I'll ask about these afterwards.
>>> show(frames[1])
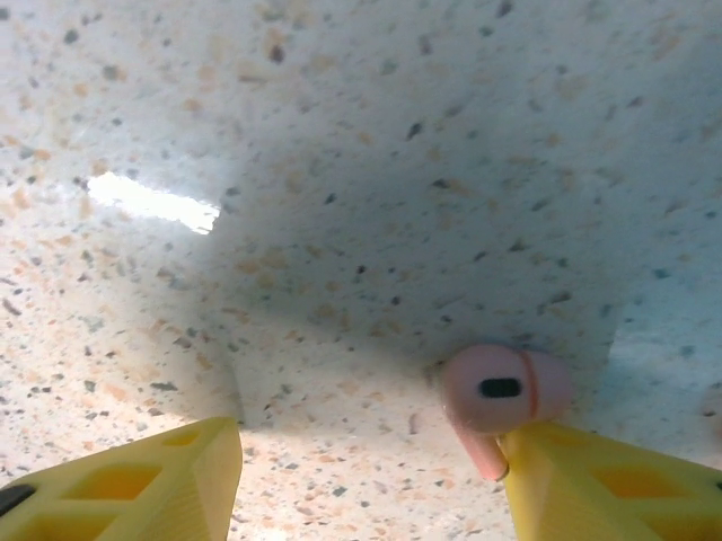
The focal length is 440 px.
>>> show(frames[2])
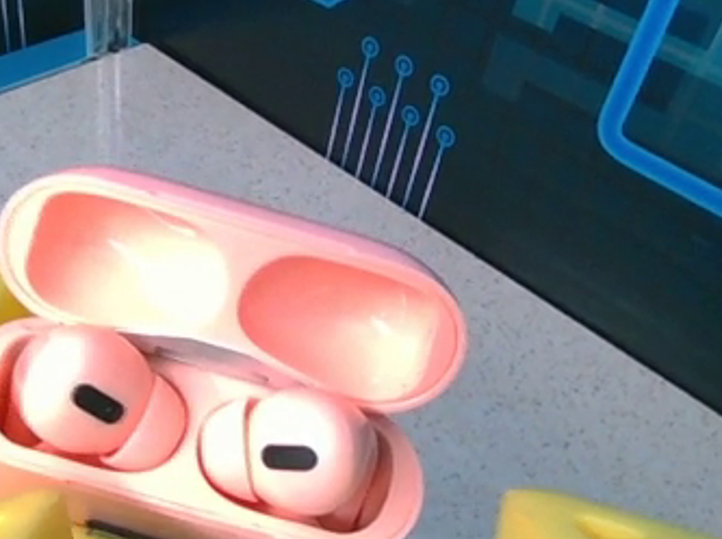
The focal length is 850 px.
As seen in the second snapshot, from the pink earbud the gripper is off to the right.
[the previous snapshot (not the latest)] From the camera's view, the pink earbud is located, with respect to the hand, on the right.
